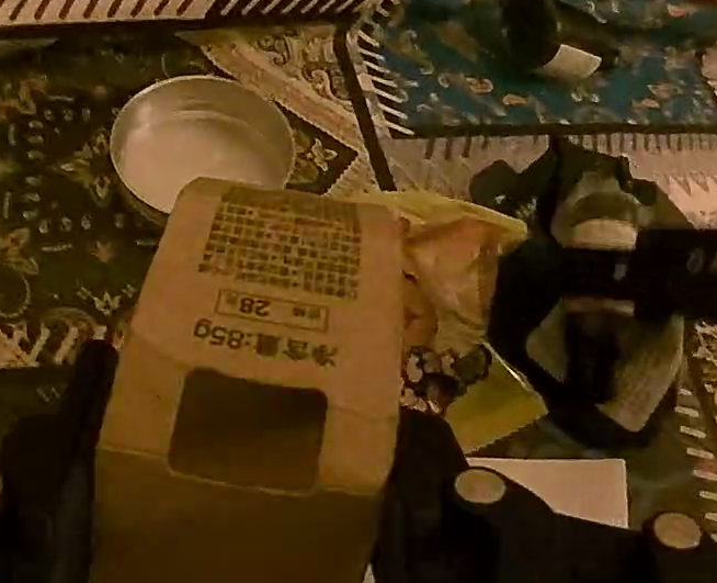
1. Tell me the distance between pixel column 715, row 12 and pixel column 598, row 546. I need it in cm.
39.9 centimetres
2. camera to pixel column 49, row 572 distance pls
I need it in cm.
6.7 centimetres
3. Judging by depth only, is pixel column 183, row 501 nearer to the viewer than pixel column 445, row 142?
yes
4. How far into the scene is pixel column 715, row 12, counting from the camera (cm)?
36.2 centimetres
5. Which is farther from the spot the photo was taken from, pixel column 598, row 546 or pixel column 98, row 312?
pixel column 98, row 312
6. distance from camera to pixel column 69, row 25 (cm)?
23.3 centimetres
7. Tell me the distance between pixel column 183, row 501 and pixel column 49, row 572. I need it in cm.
2.1 centimetres
